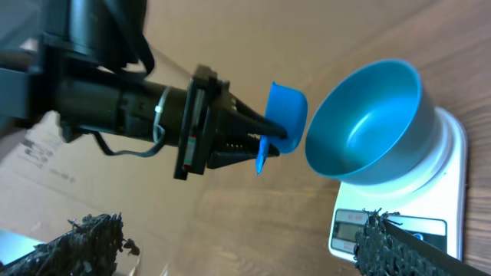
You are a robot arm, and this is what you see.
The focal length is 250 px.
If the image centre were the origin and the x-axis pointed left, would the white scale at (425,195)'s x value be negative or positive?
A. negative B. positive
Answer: A.
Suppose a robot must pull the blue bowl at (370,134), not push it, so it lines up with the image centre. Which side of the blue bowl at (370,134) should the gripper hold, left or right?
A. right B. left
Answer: B.
